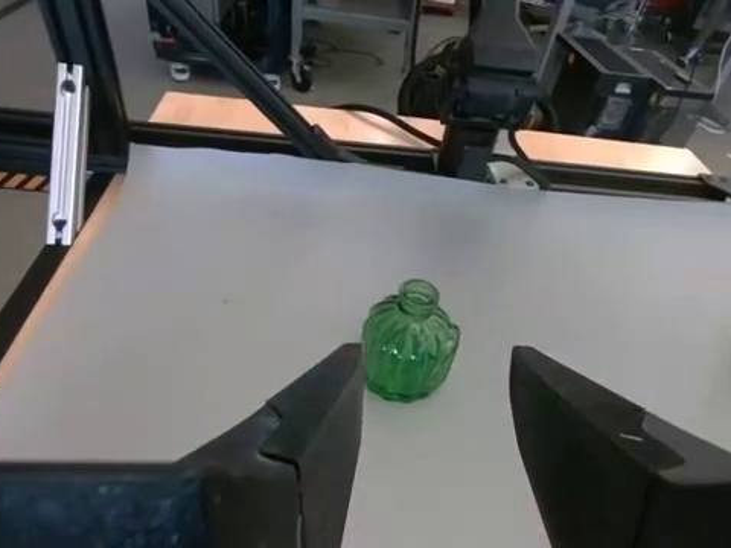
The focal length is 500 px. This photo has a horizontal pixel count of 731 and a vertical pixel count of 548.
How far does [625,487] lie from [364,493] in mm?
260

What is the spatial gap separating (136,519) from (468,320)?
38.0 centimetres

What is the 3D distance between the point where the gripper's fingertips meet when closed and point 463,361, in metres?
0.28

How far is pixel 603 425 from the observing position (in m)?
0.07

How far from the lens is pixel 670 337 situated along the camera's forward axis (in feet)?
1.35

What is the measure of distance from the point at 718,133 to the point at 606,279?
306.6 cm

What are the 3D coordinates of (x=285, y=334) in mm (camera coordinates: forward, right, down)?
(375, -60, 45)

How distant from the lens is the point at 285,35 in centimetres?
239.0

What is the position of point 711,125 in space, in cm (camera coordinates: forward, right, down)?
(282.9, 209.6, -90.0)

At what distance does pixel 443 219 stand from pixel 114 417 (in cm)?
32.4

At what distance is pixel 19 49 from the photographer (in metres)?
2.46

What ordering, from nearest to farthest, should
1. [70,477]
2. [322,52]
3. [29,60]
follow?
[70,477], [29,60], [322,52]

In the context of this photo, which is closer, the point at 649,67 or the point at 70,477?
the point at 70,477

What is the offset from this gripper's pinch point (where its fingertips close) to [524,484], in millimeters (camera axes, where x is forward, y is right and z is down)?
(200, 85, 116)

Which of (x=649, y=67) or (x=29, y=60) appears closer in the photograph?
(x=649, y=67)

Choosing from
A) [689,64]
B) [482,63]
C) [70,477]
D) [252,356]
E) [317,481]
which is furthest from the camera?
[689,64]

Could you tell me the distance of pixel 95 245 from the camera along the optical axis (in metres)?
0.42

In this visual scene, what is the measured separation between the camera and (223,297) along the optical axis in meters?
0.39

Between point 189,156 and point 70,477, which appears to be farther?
point 189,156

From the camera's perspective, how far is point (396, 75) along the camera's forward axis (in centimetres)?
272.8

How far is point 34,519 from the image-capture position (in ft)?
0.12

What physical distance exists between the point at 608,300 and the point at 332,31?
9.890 feet

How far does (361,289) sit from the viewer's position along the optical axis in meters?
0.41

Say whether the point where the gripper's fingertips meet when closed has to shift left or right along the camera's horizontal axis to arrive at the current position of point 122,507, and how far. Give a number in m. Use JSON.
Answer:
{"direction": "left", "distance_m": 0.034}

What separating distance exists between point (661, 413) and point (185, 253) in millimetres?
401

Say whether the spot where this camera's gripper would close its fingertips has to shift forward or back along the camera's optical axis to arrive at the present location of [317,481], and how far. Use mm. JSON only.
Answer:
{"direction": "back", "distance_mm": 44}

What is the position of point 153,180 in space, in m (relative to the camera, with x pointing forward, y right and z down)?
(0.479, -0.202, -0.089)
